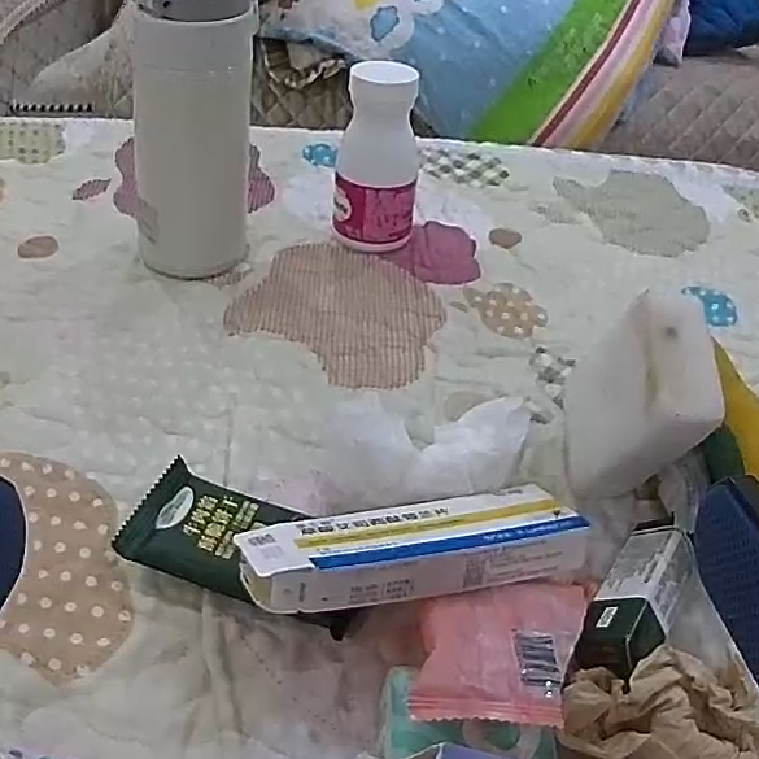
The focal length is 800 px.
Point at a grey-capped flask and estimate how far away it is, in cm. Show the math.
Position in the image: (188, 132)
Edge pixels: (132, 115), (251, 115)
Apparent span = 251 - 132 = 119 px
True span ≈ 6.1 cm
Distance = focal length * true span / apparent span = 800 * 6.1 / 119 = 41.0 cm
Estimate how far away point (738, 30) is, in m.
1.253
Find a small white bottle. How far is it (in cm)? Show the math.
Position in the image: (378, 178)
Edge pixels: (368, 251), (388, 62)
Apparent span = sqrt((388 - 368)^2 + (251 - 62)^2) = 190 px
True span ≈ 11.3 cm
Distance = focal length * true span / apparent span = 800 * 11.3 / 190 = 47.6 cm
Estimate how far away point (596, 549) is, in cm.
31.1
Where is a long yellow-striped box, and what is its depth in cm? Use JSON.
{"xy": [417, 550], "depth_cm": 25.4}
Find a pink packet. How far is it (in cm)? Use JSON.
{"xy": [501, 649], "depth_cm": 22.6}
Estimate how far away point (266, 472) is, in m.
0.334
